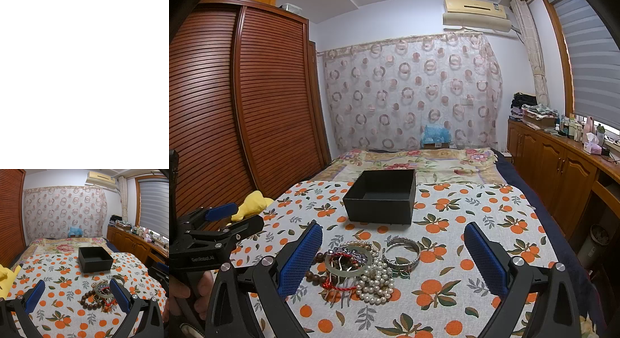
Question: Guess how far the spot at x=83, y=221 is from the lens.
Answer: About 2.09 m from the camera.

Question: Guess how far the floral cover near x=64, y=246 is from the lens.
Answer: About 1.26 m from the camera.

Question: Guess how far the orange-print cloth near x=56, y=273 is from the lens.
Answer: About 0.30 m from the camera.

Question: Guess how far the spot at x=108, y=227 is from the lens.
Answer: About 2.26 m from the camera.

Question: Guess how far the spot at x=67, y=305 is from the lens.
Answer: About 0.19 m from the camera.

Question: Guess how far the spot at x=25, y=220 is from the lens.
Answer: About 1.60 m from the camera.

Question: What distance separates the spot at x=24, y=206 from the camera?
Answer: Looks like 1.41 m.

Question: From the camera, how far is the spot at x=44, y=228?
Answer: Approximately 1.89 m.

